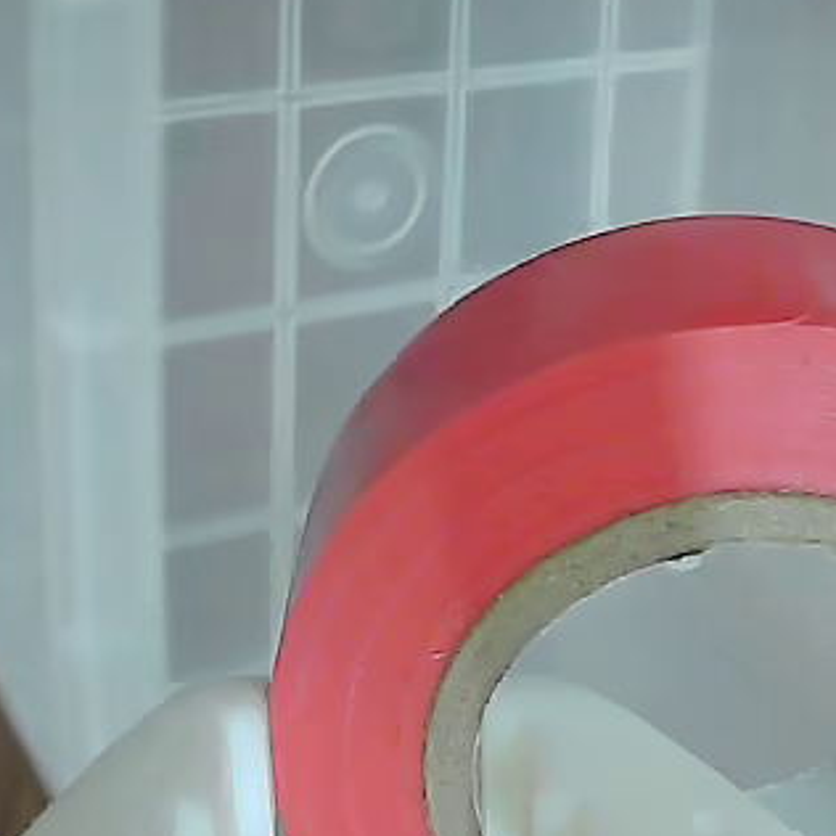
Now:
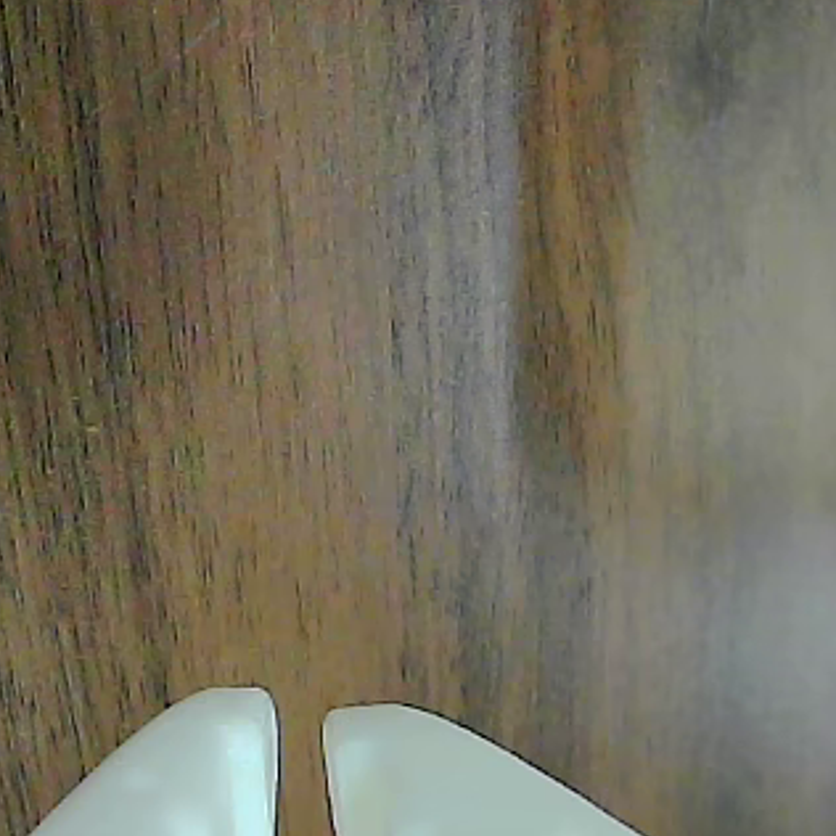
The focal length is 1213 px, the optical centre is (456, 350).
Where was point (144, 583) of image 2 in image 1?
out of view
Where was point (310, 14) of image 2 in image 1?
out of view
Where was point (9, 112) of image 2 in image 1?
out of view
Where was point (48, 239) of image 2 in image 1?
out of view
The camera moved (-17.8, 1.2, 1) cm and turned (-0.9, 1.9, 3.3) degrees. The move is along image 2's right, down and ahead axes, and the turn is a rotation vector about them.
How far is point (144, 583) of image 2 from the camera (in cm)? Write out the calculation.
In image 1: out of view, so can't triangulate
Estimated depth ≈ 11.4 cm
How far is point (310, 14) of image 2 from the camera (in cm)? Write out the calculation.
In image 1: out of view, so can't triangulate
Estimated depth ≈ 10.2 cm
